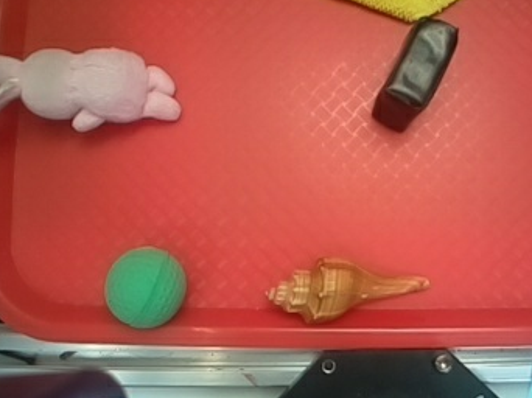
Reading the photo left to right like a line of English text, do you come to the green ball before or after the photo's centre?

before

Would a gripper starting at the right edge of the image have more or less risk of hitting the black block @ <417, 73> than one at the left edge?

more

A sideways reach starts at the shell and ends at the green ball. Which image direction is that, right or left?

left

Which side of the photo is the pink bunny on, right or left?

left

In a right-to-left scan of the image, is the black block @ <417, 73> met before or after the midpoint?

before

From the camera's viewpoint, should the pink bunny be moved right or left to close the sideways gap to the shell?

right

